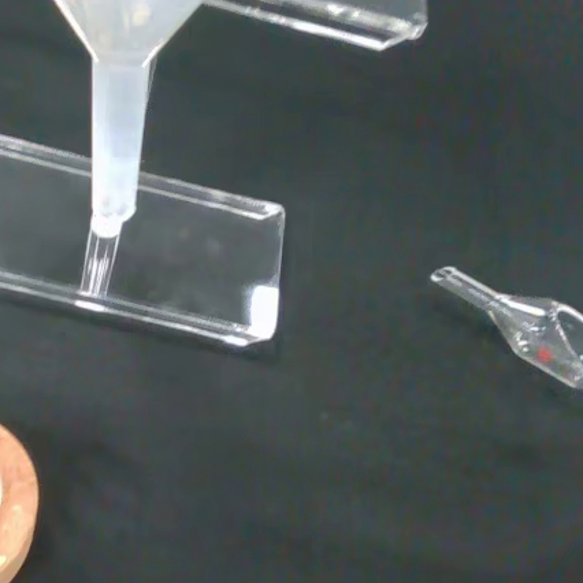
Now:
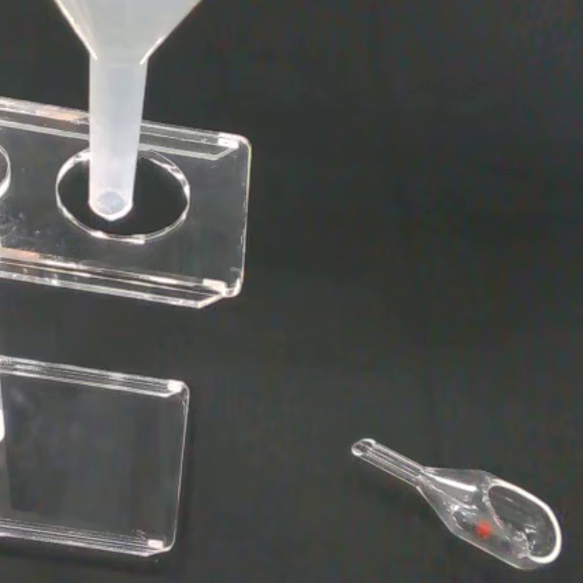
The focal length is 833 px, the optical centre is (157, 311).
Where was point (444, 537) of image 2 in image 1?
[509, 358]
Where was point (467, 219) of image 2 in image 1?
[536, 99]
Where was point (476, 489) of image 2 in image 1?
[545, 313]
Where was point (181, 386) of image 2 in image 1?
[277, 209]
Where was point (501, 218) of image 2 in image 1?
[567, 102]
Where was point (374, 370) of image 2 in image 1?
[450, 216]
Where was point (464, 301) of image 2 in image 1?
[532, 168]
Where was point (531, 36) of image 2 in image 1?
out of view
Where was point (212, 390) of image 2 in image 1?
[304, 217]
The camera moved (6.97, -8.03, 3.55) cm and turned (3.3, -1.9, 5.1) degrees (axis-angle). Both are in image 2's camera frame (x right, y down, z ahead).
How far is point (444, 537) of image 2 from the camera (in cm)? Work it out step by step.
Same point in image 1: (509, 358)
Lens distortion: small
Without the rotation = (509, 358) rotated by (-3.3, 1.9, -5.1) degrees = (548, 374)
Shift in y = 374 - 537 = -163 px
Pixels from centre = 374 - 311 = 63 px
Depth = (focal length × move down - pixels from centre × move ahead) / shift = (833 × (-8.03) - 63 × 3.55) / (-163) = (-6688.99 - 223.65) / (-163) = -6912.64 / (-163) = 42.4 cm
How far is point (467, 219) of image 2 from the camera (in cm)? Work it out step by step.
Same point in image 1: (536, 99)
Lens distortion: small
Without the rotation = (536, 99) rotated by (-3.3, 1.9, -5.1) degrees = (546, 113)
Shift in y = 113 - 219 = -106 px
Pixels from centre = 113 - 311 = -198 px
Depth = (focal length × move down - pixels from centre × move ahead) / shift = (833 × (-8.03) - (-198) × 3.55) / (-106) = (-6688.99 - (-702.9)) / (-106) = -5986.09 / (-106) = 56.5 cm
